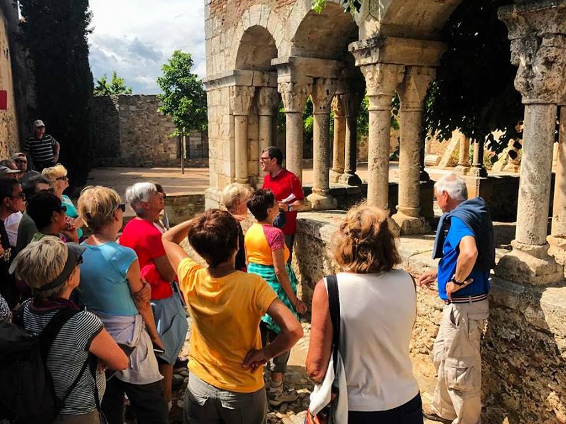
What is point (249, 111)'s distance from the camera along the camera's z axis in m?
8.21

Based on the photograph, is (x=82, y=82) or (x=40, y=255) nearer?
(x=40, y=255)

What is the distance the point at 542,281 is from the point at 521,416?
927mm

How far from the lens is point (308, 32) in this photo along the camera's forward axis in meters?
6.49

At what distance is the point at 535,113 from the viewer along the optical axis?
347 centimetres

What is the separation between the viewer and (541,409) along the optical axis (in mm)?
3375

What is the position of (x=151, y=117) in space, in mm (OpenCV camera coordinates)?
(-6339, -4533, 25013)

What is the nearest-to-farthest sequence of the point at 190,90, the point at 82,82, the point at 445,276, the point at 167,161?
the point at 445,276 → the point at 82,82 → the point at 190,90 → the point at 167,161

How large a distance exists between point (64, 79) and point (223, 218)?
14901mm

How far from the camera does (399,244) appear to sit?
4.73 metres

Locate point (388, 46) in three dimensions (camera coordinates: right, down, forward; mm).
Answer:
(1022, -1613, 5026)

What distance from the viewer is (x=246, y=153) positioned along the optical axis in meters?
8.30

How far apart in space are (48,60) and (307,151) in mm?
14156

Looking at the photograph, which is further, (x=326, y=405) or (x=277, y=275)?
(x=277, y=275)

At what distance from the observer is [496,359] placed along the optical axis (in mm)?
3648

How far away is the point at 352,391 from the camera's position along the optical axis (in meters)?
2.09

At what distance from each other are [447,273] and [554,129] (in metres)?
1.23

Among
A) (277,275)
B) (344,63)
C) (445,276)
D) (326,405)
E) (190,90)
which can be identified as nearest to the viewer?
(326,405)

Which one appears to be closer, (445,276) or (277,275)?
(445,276)

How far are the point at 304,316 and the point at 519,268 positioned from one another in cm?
283

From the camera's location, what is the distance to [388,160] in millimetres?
5522

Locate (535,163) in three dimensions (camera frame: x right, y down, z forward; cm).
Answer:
(172, -33, 352)

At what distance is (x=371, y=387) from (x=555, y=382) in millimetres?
1853
